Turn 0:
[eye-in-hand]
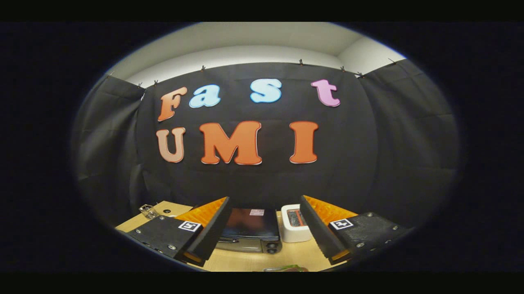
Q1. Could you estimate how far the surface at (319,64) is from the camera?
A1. 78.1 centimeters.

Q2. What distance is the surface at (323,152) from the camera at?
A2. 75.5 centimeters.

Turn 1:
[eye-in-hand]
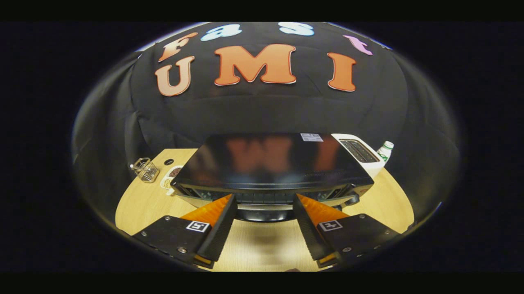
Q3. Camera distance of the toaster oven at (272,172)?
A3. 23.3 centimeters.

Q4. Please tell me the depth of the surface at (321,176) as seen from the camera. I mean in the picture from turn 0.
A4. 76.3 centimeters.

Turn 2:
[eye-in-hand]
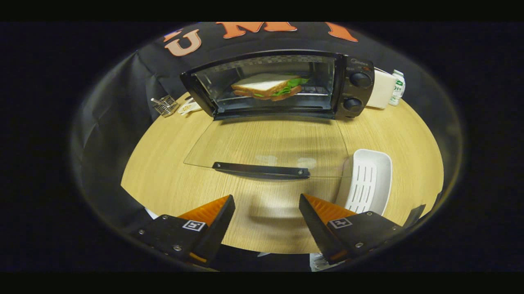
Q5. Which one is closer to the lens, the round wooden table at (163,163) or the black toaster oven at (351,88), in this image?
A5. The black toaster oven.

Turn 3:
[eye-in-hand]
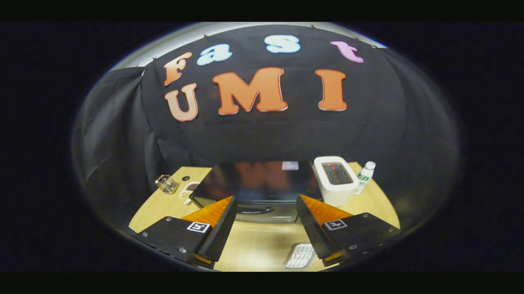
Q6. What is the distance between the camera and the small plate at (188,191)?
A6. 61.5 centimeters.

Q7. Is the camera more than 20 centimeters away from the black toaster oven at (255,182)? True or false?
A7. True.

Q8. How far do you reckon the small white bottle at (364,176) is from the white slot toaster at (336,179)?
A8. 12.3 centimeters.

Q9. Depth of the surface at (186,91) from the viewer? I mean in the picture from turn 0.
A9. 72.9 centimeters.

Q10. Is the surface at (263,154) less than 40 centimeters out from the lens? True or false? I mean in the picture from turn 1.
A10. True.

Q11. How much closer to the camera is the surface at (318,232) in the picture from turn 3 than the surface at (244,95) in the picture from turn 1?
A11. 48.6 centimeters.

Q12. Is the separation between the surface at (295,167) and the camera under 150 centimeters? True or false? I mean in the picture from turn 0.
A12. True.

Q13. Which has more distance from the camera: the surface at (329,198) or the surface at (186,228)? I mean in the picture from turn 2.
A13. The surface at (329,198).

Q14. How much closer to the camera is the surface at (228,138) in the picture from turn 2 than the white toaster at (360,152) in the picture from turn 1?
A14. 7.6 centimeters.

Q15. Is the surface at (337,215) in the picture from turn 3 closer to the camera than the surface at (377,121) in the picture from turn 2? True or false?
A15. True.

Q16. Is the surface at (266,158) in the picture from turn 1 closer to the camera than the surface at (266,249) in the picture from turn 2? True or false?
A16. False.

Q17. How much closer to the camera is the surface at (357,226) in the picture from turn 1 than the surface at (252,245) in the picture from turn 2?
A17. 9.8 centimeters.

